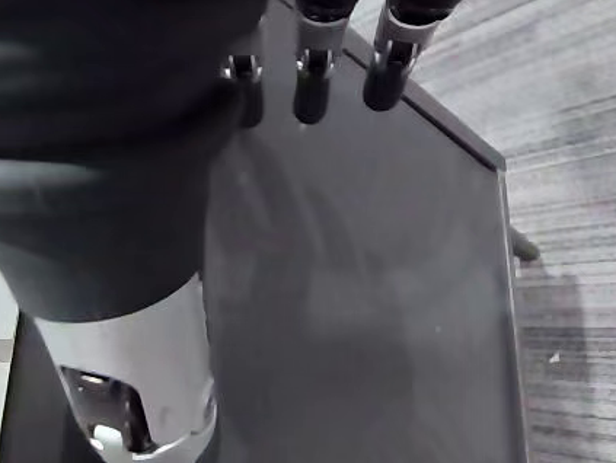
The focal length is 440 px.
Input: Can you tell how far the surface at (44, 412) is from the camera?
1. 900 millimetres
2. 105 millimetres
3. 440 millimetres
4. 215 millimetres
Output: 2.
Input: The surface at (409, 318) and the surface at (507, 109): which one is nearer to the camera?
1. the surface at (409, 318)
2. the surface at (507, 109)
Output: 1.
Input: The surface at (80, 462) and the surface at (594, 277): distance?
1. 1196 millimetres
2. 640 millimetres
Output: 2.
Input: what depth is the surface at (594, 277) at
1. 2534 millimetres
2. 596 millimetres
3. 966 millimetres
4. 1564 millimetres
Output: 2.
